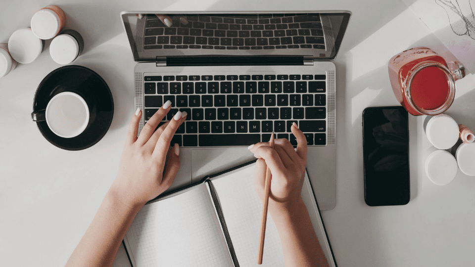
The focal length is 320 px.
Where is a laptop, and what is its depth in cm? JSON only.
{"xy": [241, 86], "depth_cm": 48.3}
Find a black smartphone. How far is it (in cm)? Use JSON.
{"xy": [385, 155], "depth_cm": 48.7}
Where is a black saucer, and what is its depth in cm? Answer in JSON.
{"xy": [89, 95], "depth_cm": 47.7}
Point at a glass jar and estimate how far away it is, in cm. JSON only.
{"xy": [423, 80], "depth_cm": 43.9}
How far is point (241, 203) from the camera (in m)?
0.479
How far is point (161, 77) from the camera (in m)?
0.479
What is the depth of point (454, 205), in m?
0.501
